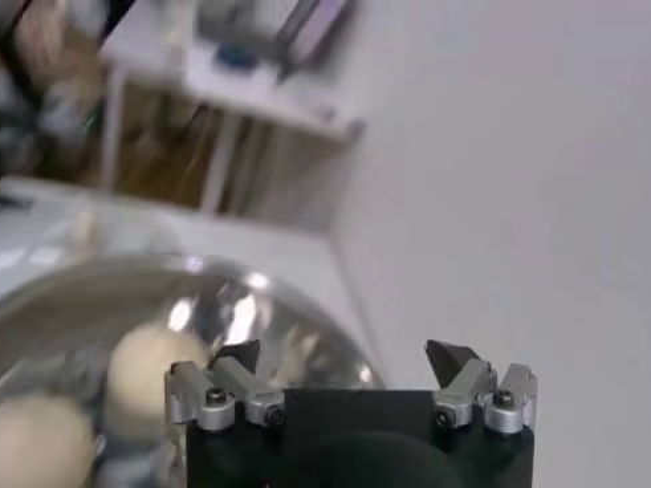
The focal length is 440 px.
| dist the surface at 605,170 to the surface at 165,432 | 441 millimetres |
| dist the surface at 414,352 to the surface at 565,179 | 307 millimetres |
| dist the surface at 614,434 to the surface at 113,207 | 750 millimetres |
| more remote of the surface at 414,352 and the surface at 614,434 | the surface at 414,352 |
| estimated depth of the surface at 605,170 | 398 millimetres |
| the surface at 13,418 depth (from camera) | 256 millimetres |
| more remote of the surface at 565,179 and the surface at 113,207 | the surface at 113,207 |
